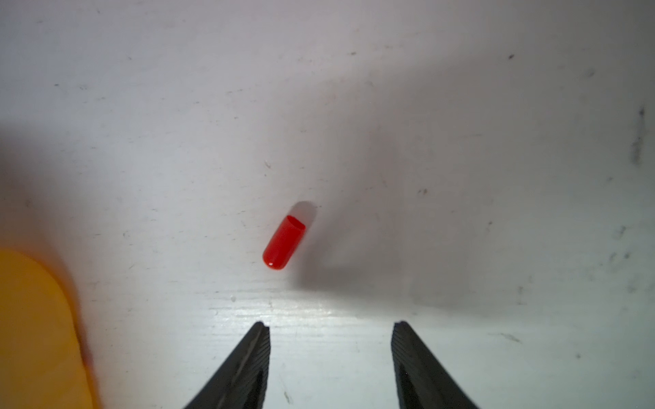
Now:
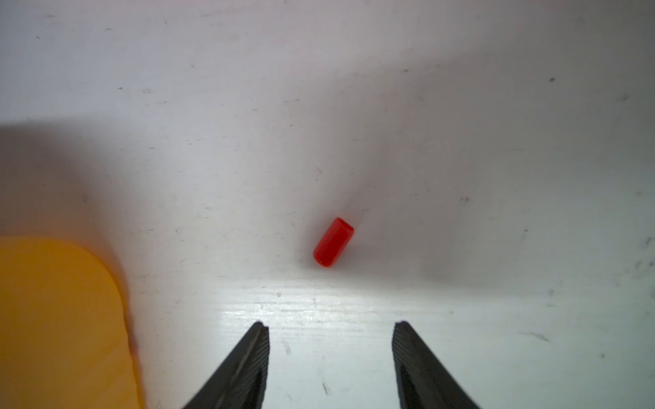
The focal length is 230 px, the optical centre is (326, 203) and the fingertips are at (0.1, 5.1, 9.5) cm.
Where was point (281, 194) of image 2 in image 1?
[228, 192]
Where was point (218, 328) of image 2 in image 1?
[173, 336]
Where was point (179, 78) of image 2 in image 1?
[116, 72]
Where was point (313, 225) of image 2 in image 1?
[264, 225]
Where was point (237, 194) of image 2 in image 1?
[184, 193]
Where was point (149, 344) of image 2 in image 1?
[104, 355]
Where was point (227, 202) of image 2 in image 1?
[174, 203]
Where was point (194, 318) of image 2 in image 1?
[148, 327]
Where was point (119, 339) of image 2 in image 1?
[69, 350]
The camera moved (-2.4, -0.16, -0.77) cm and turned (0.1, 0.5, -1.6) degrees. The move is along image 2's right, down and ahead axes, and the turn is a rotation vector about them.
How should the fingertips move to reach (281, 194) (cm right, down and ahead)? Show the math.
Same point in image 1: (228, 192)
Lens distortion: small
Corrected for the turn = (228, 192) rotated by (-0.1, -0.5, 1.6) degrees = (226, 190)
Disparity in x = 226 - 281 = -55 px
Pixels from centre = 226 - 326 = -100 px
Depth = (focal length * move right - pixels from centre * move ahead) / disparity = (230 * (-2.4) - (-100) * (-0.77)) / (-55) = (-552 - 77) / (-55) = -629 / (-55) = 11.4 cm
Right of the camera = (x - centre x) * depth / focal length = (281 - 326) * 11.4 / 230 = -2.2 cm
Down from the camera = (y - centre y) * depth / focal length = (194 - 203) * 11.4 / 230 = -0.4 cm
Offset = (right, down, depth) - fingertips = (-2.2, -0.4, 11.4) - (0.1, 5.1, 9.5) = (-2.3, -5.5, 1.9) cm
If I closed now, would that point be between the fingertips? no
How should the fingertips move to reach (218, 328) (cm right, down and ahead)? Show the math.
Same point in image 1: (173, 336)
Lens distortion: small
Corrected for the turn = (173, 336) rotated by (-0.1, -0.5, 1.6) degrees = (166, 333)
Disparity in x = 166 - 218 = -52 px
Pixels from centre = 166 - 326 = -160 px
Depth = (focal length * move right - pixels from centre * move ahead) / disparity = (230 * (-2.4) - (-160) * (-0.77)) / (-52) = (-552 - 123.2) / (-52) = -675.2 / (-52) = 13.0 cm
Right of the camera ~ -6.2 cm
Down from the camera ~ 6.7 cm
Offset = (right, down, depth) - fingertips = (-6.2, 6.7, 13.0) - (0.1, 5.1, 9.5) = (-6.3, 1.6, 3.5) cm
If I closed now, would that point be between the fingertips? no
